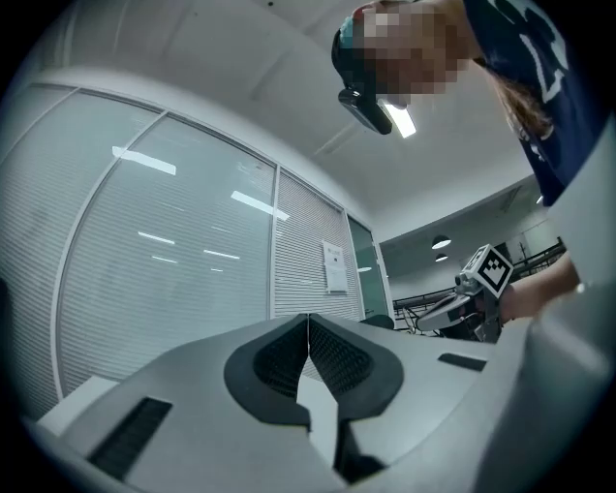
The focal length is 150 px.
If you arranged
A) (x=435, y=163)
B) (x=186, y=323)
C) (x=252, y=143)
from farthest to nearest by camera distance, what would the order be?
(x=435, y=163) → (x=252, y=143) → (x=186, y=323)

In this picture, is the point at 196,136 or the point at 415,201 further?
the point at 415,201

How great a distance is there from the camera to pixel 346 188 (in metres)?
2.344

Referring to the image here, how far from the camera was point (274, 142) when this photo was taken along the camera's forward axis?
4.551 feet

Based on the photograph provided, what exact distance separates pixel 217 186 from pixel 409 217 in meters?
2.778

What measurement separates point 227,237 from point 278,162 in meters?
0.934

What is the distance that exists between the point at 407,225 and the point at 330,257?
182.5cm

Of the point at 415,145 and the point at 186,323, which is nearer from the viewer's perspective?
the point at 186,323

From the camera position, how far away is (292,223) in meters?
1.182

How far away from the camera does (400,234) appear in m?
2.318

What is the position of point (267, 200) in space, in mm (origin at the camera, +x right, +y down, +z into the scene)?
(-307, -349, 1070)

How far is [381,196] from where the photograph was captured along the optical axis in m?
2.739

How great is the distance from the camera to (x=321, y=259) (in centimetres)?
128.2

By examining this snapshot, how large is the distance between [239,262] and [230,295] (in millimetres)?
190

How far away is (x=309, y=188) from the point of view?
60.57 inches

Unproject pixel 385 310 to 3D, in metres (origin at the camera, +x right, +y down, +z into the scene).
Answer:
(1.171, 0.977, 1.979)

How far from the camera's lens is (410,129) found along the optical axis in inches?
49.13

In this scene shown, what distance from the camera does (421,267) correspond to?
4533mm

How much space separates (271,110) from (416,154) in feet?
8.695

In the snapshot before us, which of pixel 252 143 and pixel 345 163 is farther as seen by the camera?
pixel 345 163

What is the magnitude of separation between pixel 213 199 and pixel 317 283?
94.5 centimetres

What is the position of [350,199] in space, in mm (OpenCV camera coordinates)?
(692, -781, 2288)

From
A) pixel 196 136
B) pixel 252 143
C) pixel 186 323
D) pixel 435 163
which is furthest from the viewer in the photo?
pixel 435 163
